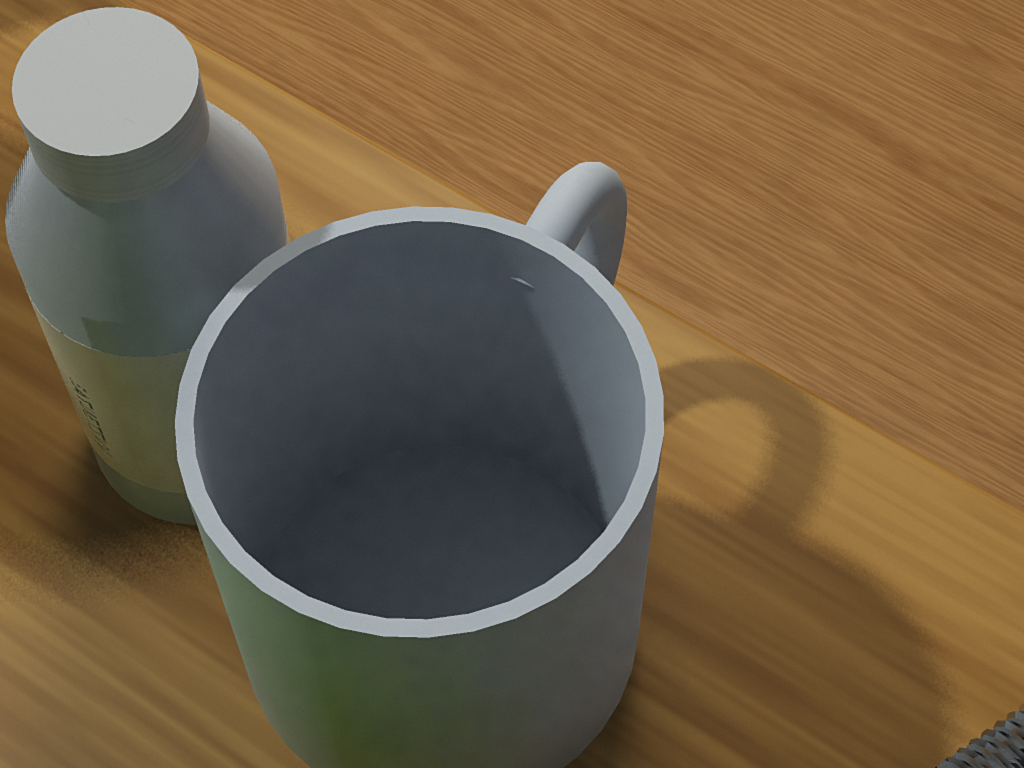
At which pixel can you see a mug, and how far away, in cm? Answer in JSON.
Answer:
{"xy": [432, 480], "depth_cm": 41.5}

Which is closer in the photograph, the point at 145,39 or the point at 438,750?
the point at 145,39

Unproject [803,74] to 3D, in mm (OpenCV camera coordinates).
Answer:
(184, -196, 1273)

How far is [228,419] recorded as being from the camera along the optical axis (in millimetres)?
354

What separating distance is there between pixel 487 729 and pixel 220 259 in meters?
0.09

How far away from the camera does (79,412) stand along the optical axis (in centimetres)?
39.2

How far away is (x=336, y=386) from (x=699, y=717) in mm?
96

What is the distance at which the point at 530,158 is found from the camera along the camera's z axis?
48.94 inches

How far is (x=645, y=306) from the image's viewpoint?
1.442ft

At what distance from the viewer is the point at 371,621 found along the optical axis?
31.0cm

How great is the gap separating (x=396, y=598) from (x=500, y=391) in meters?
0.05

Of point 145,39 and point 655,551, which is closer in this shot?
point 145,39

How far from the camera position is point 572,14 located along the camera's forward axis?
4.259 feet

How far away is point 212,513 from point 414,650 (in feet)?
0.13

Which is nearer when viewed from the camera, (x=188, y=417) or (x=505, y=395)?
(x=188, y=417)

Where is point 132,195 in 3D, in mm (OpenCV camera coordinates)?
(-62, -31, 327)

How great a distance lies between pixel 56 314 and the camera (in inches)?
13.78

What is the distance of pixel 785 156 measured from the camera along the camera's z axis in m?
1.24
